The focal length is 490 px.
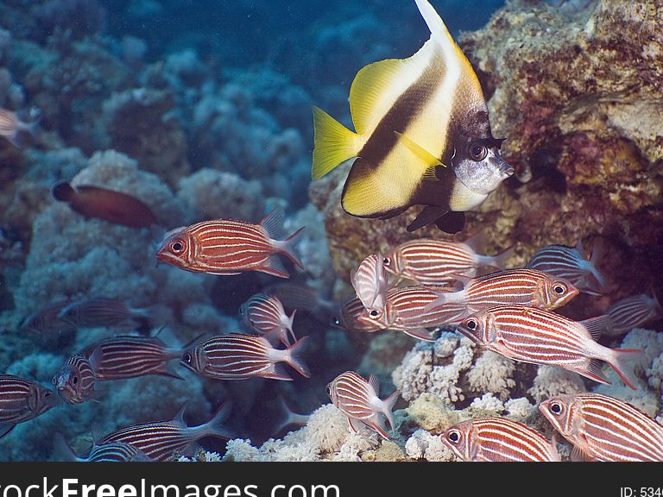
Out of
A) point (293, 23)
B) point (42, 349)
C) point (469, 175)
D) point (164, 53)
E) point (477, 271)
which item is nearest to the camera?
point (469, 175)

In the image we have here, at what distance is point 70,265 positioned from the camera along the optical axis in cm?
517

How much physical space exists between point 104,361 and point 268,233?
1.37 metres

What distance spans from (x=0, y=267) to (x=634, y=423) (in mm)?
6668

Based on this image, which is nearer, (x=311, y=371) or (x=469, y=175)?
(x=469, y=175)

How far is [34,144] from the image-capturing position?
756 centimetres

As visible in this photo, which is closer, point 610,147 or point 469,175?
point 469,175

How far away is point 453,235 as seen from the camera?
13.4 ft

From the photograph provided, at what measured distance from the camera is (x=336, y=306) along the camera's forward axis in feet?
16.5

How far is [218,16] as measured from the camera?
58.7ft

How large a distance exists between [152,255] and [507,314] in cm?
446

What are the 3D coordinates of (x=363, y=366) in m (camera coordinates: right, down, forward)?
(0.33, 1.20, 5.05)

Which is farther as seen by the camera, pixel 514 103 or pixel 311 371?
pixel 311 371

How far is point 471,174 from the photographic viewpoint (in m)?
1.87

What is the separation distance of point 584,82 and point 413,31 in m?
14.6

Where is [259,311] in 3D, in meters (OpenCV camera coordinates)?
(-0.51, 0.44, 3.50)

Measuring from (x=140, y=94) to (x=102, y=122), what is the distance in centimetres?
86

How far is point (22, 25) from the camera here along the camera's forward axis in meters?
9.72

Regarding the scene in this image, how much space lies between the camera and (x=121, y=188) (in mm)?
6138

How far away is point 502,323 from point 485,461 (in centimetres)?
62

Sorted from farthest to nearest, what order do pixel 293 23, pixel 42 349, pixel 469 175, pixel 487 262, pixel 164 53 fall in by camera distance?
pixel 293 23
pixel 164 53
pixel 42 349
pixel 487 262
pixel 469 175

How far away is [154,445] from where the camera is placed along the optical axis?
2806 mm

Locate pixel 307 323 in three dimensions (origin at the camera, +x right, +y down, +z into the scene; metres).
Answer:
(-0.25, 0.81, 5.28)
